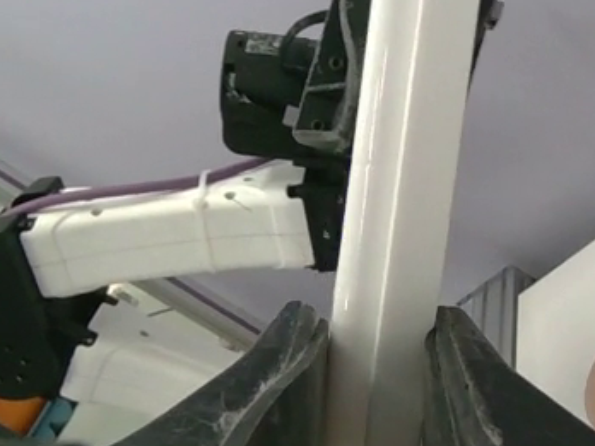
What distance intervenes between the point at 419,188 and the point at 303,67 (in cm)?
30.7

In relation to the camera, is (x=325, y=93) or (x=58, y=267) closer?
(x=325, y=93)

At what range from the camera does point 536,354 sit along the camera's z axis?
0.65 metres

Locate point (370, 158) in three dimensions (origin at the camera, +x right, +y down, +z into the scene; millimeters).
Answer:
(12, -11, 123)

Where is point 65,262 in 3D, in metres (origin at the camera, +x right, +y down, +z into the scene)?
(-0.144, 0.025, 0.486)

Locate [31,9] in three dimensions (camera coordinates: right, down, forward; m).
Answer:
(-0.248, -0.202, 0.730)

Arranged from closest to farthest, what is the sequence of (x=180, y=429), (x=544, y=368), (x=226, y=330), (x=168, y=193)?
(x=180, y=429) < (x=168, y=193) < (x=544, y=368) < (x=226, y=330)

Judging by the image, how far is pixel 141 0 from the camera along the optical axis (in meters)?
0.69

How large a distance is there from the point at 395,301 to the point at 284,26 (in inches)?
22.50

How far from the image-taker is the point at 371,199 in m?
0.12

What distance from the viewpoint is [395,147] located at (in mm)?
121

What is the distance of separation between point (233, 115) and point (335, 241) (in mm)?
97

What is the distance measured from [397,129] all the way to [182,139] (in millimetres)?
676

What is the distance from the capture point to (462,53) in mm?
119

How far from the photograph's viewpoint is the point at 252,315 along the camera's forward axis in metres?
0.94

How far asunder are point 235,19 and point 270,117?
0.888ft

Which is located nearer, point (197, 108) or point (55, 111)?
point (197, 108)

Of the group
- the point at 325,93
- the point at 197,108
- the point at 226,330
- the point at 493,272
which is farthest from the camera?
the point at 226,330

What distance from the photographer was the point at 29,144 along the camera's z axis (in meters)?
0.84

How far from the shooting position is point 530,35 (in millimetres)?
612

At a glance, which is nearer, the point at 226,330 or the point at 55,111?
the point at 55,111

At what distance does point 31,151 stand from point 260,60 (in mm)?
505

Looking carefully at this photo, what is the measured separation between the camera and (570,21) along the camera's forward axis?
59.5 cm
